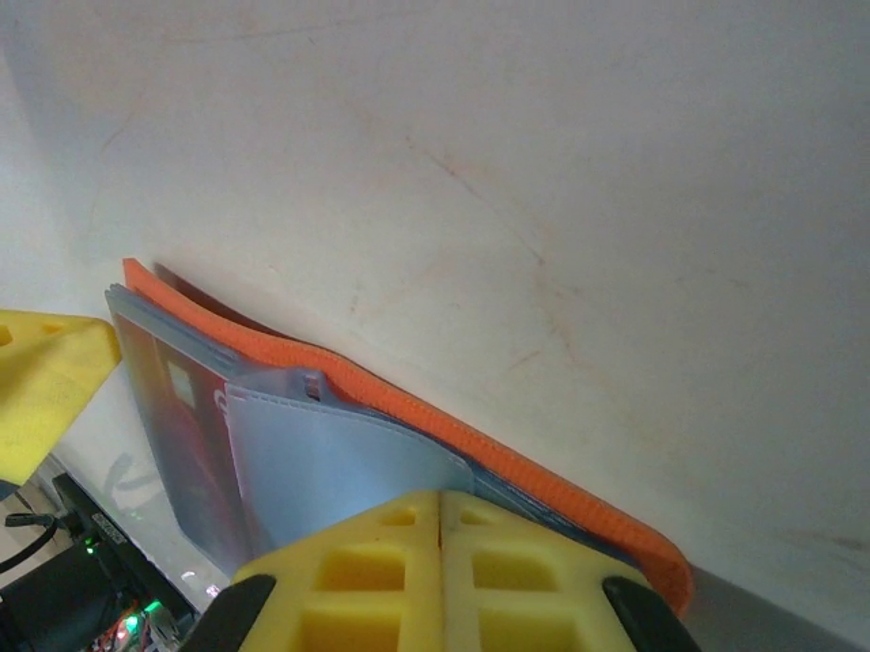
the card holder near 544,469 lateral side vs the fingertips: Right.
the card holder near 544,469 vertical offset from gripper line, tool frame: Up: 1.6 cm.
